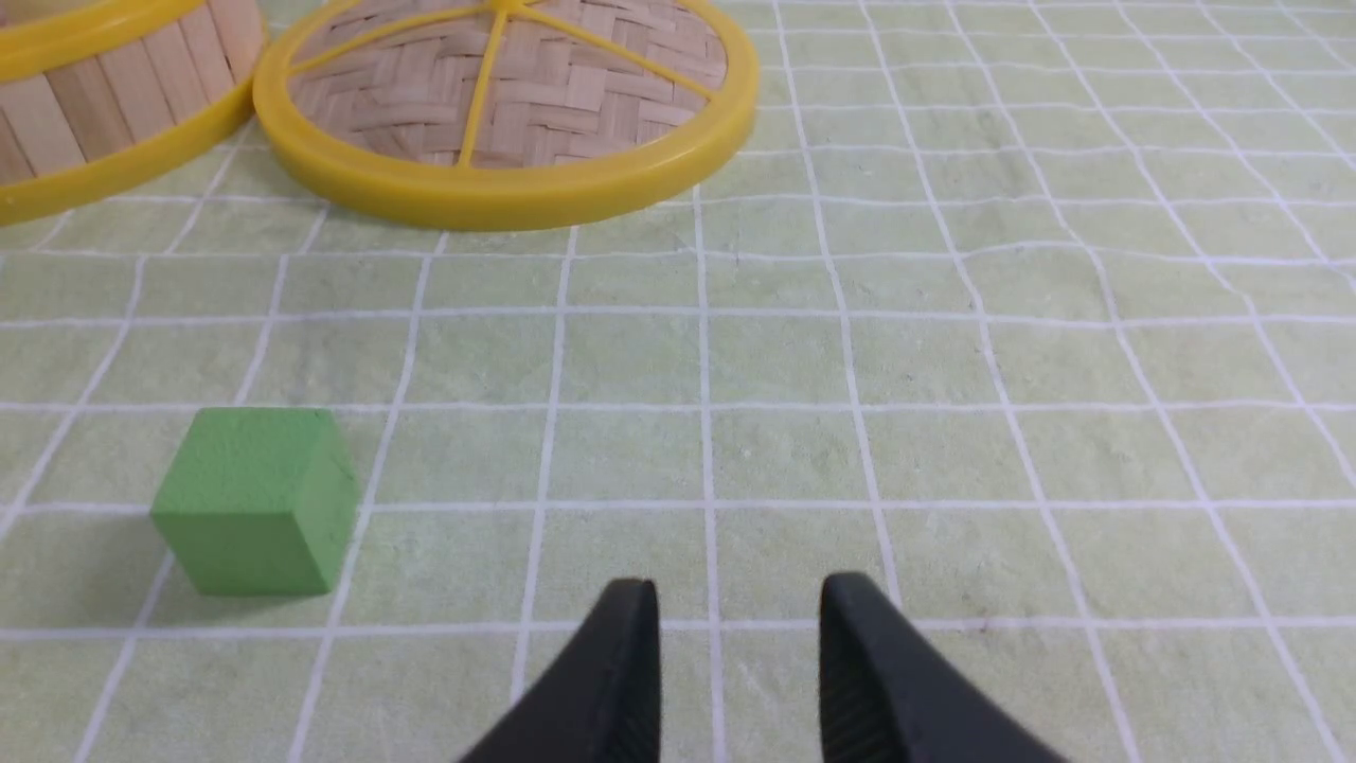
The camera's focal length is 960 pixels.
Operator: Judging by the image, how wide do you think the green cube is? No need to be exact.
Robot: The green cube: about 5 cm.
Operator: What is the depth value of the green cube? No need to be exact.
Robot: The depth is 23 cm.
